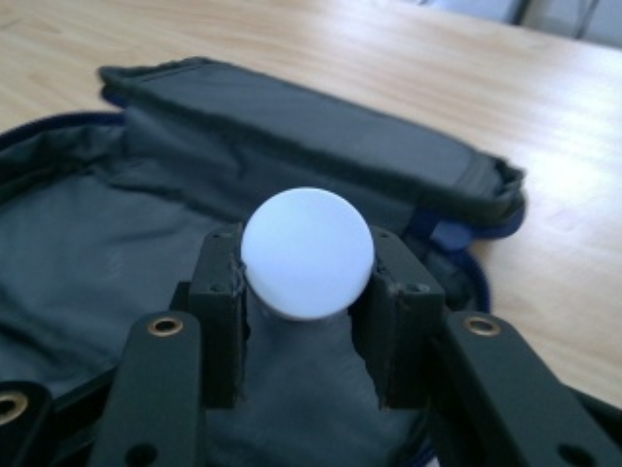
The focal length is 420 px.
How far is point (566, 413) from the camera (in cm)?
5.1
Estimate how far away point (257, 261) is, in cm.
9.0
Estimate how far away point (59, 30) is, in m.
0.35
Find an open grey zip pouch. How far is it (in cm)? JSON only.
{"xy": [94, 242], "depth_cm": 19.4}
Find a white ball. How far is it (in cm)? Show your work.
Location: (306, 251)
Opposite edges: (260, 300), (353, 207)
Size in pixels = √((353 − 260)² + (300 − 207)²) = 132 px
Actual size ≈ 2.8 cm
Depth = focal length × actual size ÷ size in pixels = 420 × 2.8 ÷ 132 = 8.9 cm
